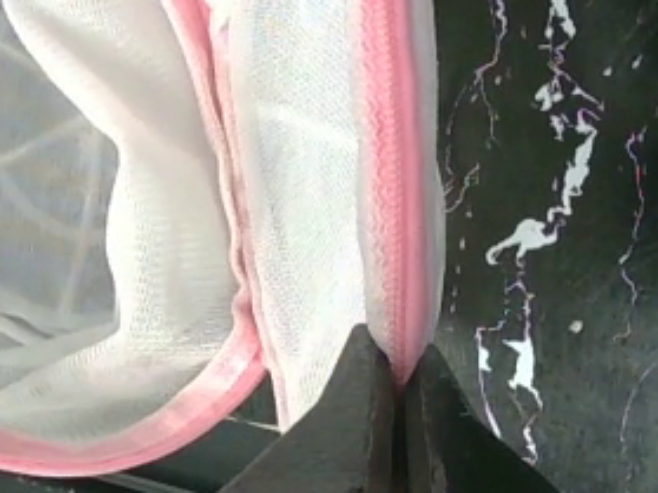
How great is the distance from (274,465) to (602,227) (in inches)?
7.54

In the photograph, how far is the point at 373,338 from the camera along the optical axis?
0.441 feet

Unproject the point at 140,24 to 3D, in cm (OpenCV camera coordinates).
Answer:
(-4.6, -5.5, 23.2)

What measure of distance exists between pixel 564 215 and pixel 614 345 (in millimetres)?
41

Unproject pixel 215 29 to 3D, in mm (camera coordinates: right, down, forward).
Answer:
(-27, -53, 227)

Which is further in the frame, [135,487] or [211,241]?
[135,487]

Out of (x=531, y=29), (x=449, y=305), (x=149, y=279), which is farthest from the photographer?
(x=449, y=305)

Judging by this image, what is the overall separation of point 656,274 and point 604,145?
0.130 ft

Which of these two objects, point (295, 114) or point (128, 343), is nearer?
point (295, 114)

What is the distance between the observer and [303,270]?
212 mm

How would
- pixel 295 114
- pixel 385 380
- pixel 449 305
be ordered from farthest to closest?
pixel 449 305 → pixel 295 114 → pixel 385 380

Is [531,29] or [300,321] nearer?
[300,321]

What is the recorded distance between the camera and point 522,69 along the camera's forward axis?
10.36 inches

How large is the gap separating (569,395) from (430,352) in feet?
0.519

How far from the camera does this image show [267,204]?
0.733 feet

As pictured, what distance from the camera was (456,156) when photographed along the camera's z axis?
0.277m

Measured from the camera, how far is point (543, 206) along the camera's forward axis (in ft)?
0.875

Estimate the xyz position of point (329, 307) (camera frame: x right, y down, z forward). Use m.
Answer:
(0.000, 0.013, 0.201)

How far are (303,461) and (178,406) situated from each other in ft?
0.499

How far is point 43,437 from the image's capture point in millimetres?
233

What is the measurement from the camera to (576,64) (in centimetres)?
25.6

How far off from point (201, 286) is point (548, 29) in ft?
0.394

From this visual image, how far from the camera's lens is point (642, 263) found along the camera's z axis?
25.7 cm
